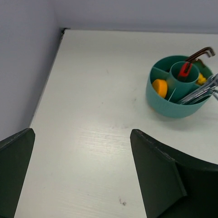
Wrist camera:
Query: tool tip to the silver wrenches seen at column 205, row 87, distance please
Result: About 367 mm.
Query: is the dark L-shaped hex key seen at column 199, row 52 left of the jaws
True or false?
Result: False
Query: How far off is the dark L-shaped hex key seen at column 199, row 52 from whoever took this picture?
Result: The depth is 434 mm.
